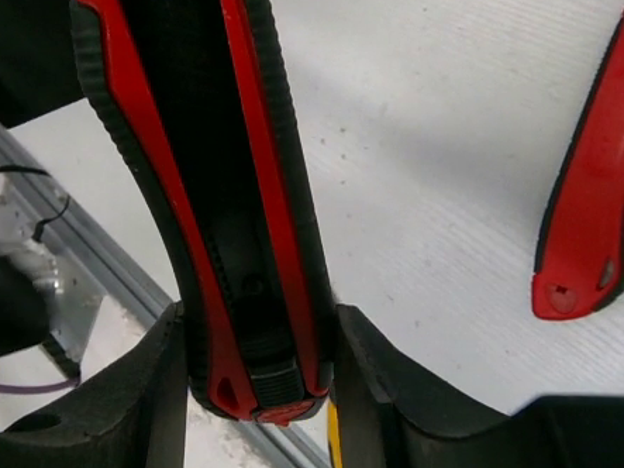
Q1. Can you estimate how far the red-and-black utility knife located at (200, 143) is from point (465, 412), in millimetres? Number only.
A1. 65

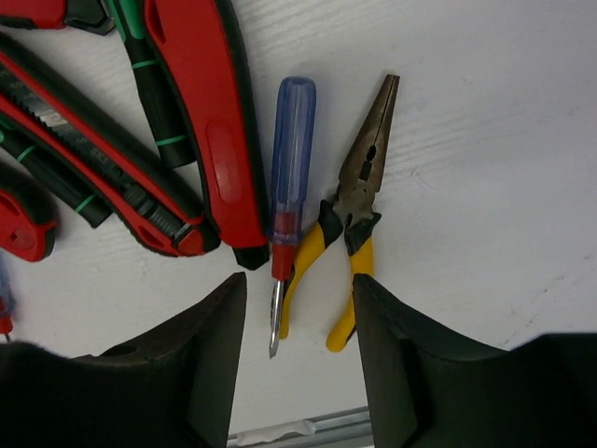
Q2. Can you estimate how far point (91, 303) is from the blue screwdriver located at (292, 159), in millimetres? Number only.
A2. 166

